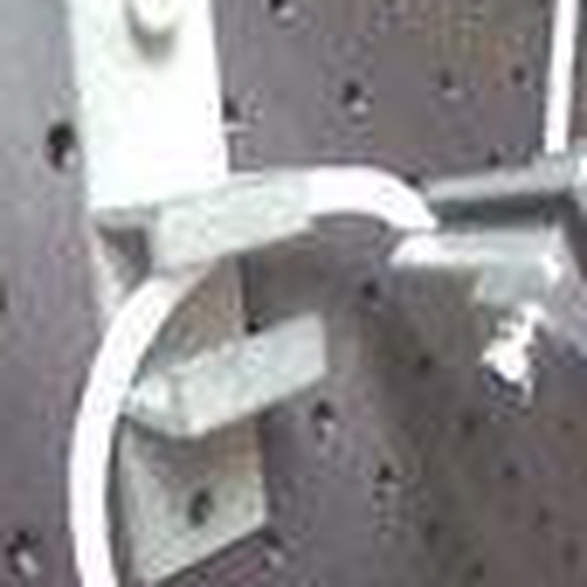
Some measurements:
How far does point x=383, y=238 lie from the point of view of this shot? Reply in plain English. Point x=383, y=238 sits about 0.172 m away.
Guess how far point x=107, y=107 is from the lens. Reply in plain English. Looks like 0.125 m.
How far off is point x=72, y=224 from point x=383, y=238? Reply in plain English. I get 0.077 m.
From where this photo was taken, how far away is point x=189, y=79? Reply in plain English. Somewhere near 0.135 m.
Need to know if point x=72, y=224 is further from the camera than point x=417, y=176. No.
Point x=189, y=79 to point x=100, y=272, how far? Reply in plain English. It's about 0.033 m.
